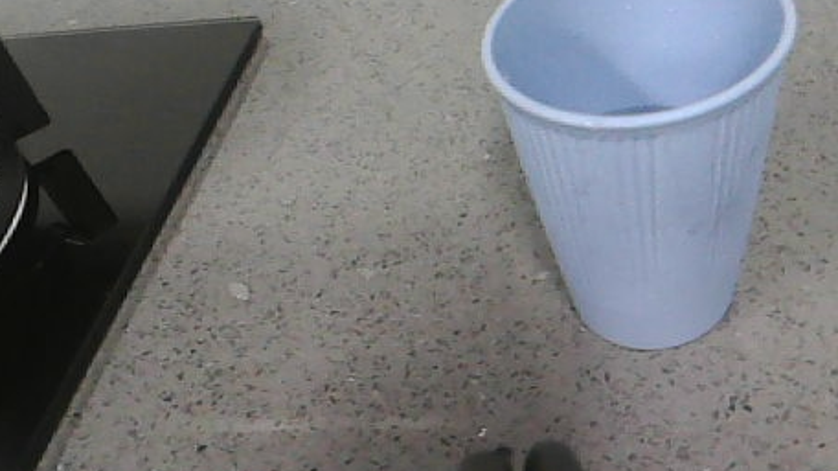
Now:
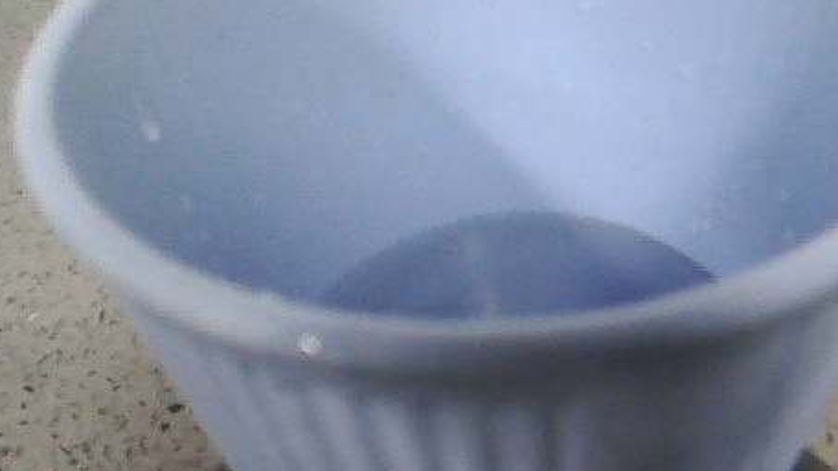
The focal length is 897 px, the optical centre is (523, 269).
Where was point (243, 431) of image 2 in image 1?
[551, 158]
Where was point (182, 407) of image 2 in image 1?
[465, 215]
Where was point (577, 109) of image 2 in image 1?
[663, 51]
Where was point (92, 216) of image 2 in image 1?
[514, 93]
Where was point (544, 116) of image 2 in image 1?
[649, 55]
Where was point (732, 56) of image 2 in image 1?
[726, 27]
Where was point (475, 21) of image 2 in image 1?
[617, 15]
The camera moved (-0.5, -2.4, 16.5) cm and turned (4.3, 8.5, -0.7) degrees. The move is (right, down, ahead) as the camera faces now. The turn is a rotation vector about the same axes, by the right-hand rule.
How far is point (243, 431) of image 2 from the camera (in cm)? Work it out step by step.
In image 1: (551, 158)
Lens distortion: small
With the camera's turn undone = (551, 158) rotated by (-4.3, -8.5, 0.7) degrees = (419, 225)
Shift in y = 225 − 431 = -206 px
Pixels from centre = 225 − 269 = -44 px
Depth = (focal length × move down − pixels from centre × move ahead) ÷ shift = (897 × (-2.4) − (-44) × 16.5) ÷ (-206) = (-2152.8 − (-726)) ÷ (-206) = -1426.8 ÷ (-206) = 6.9 cm
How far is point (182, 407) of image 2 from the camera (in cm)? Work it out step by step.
In image 1: (465, 215)
Lens distortion: small
With the camera's turn undone = (465, 215) rotated by (-4.3, -8.5, 0.7) degrees = (330, 281)
Shift in x = 330 − 182 = 148 px
Pixels from centre = 330 − 523 = -193 px
Depth = (focal length × move right − pixels from centre × move ahead) ÷ shift = (897 × (-0.5) − (-193) × 16.5) ÷ 148 = (-448.5 − (-3184.5)) ÷ 148 = 2736 ÷ 148 = 18.5 cm
